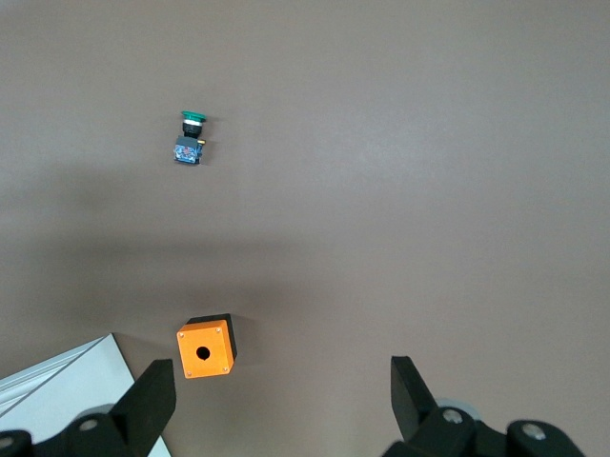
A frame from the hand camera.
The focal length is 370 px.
Could you work out how far sideways the hand needs to shift to line up with the metal bolt at 532,430? Use millimetres. Reply in plain English.
Answer:
Best guess: 69 millimeters right.
how far forward along the tool axis is the orange box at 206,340 relative to the finger tips
Use millimetres. Reply in plain English.
Answer:
Around 395 millimeters forward.
What depth would a depth sensor at the camera report for the metal bolt at 532,430? Use millimetres. Reply in plain English.
Answer:
Somewhere near 95 millimeters.
